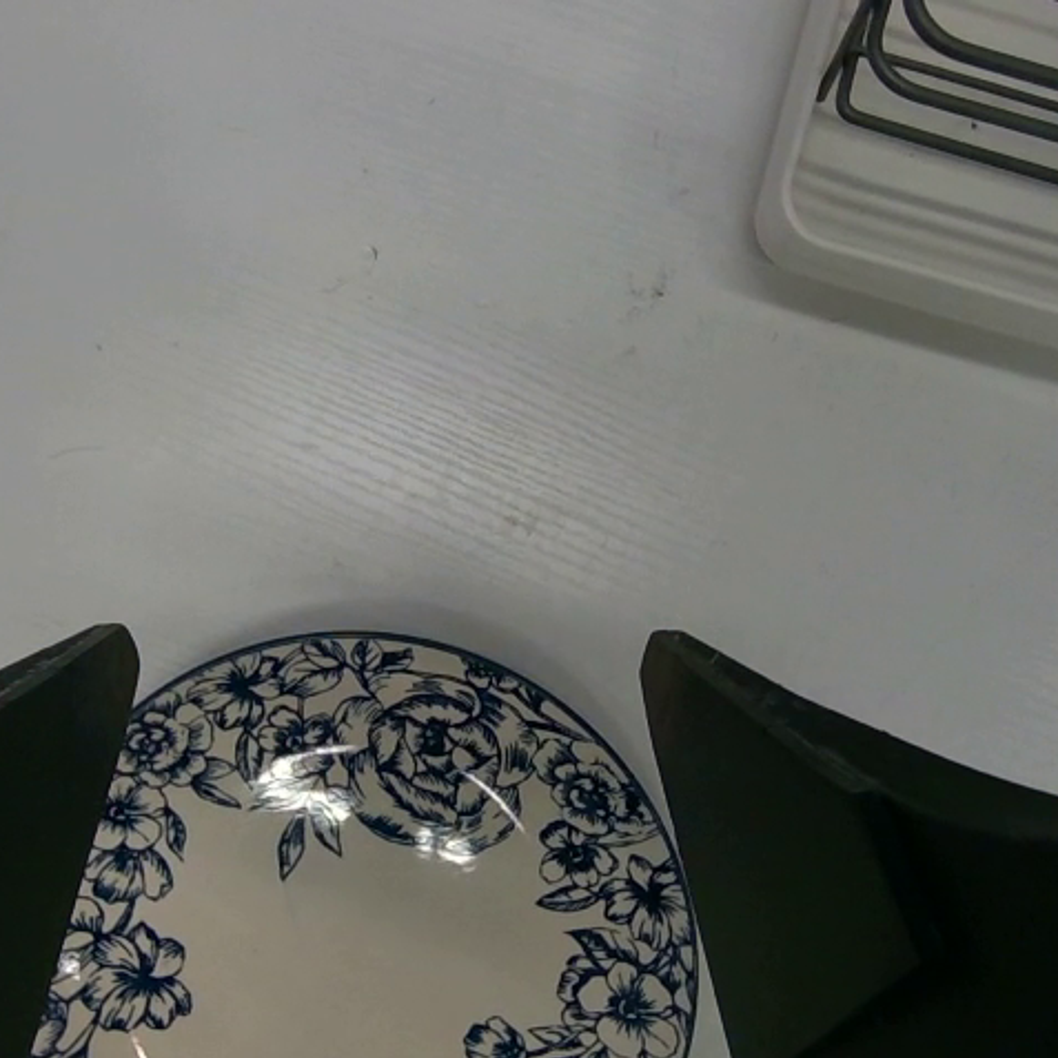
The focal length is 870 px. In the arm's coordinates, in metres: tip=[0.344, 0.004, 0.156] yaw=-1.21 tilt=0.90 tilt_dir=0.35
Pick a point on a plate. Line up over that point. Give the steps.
Plate: pixel (389, 888)
Where the gripper would land: (401, 605)
Gap right in the image ≈ -0.005 m
Gap up in the image ≈ -0.093 m
Image right, in the arm's axes = (cos(yaw), sin(yaw)) = (cos(-1.21), sin(-1.21)) = (0.353, -0.936)
Image up, in the arm's axes = (-sin(yaw), cos(yaw)) = (0.936, 0.353)
Move = gap right × image right + gap up × image up = -0.005 × (0.353, -0.936) + (-0.093) × (0.936, 0.353) = (-0.089, -0.028) m
New position = tip + move = (0.344, 0.004) + (-0.089, -0.028) = (0.255, -0.024) m
Length of the move = √((-0.089)² + (-0.028)²) = 0.093 m
Already lined up (within 0.02 m)? 0.093 ≥ 0.02, so no
